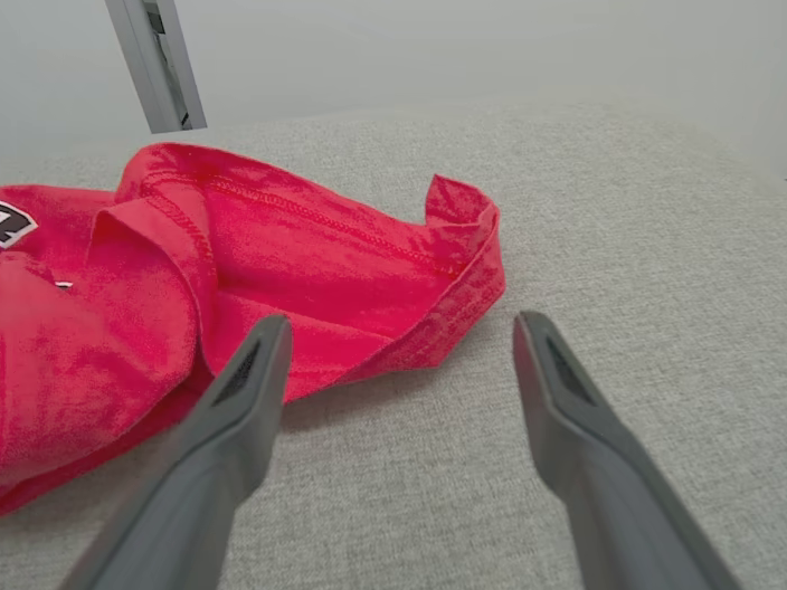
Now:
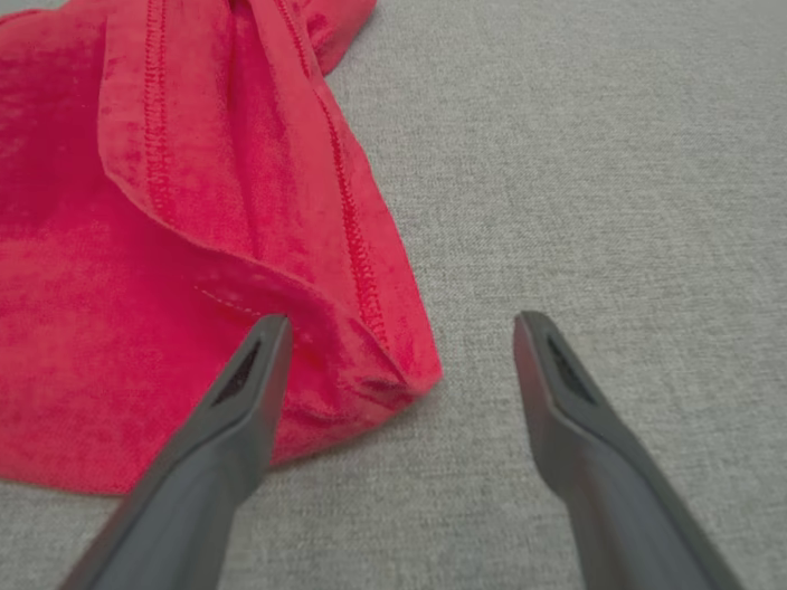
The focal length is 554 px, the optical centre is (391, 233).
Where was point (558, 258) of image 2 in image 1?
[437, 448]
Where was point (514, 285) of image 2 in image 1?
[395, 485]
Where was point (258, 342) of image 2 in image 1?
on the gripper
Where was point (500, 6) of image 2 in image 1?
[395, 166]
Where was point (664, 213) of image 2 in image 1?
hidden
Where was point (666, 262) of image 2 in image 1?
hidden
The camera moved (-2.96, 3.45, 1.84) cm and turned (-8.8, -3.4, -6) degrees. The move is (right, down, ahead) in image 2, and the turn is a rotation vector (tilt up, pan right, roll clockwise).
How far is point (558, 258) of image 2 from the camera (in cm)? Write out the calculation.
In image 1: (437, 448)
Lens distortion: small
Corrected for the turn = (437, 448) rotated by (8.8, 3.4, 6) degrees = (450, 361)
Parallax in x = 450 − 558 = -108 px
Pixels from centre = 450 − 391 = 59 px
Depth = (focal length × move right − pixels from centre × move ahead) ÷ parallax = (554 × (-2.96) − 59 × 1.84) ÷ (-108) = (-1639.84 − 108.56) ÷ (-108) = -1748.4 ÷ (-108) = 16.2 cm
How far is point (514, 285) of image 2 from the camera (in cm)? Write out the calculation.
In image 1: (395, 485)
Lens distortion: small
Corrected for the turn = (395, 485) rotated by (8.8, 3.4, 6) degrees = (406, 389)
Parallax in x = 406 − 514 = -108 px
Pixels from centre = 406 − 391 = 15 px
Depth = (focal length × move right − pixels from centre × move ahead) ÷ parallax = (554 × (-2.96) − 15 × 1.84) ÷ (-108) = (-1639.84 − 27.6) ÷ (-108) = -1667.44 ÷ (-108) = 15.4 cm
